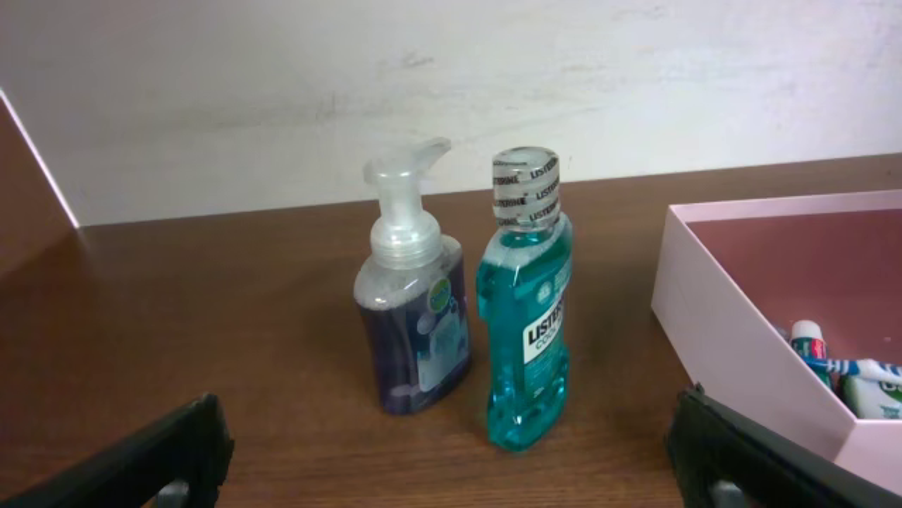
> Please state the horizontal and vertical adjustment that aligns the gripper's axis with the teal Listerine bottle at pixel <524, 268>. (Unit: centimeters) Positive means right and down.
3.4, 2.6
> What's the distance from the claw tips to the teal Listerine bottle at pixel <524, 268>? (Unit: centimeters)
12.4
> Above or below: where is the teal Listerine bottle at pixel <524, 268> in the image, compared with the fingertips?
above
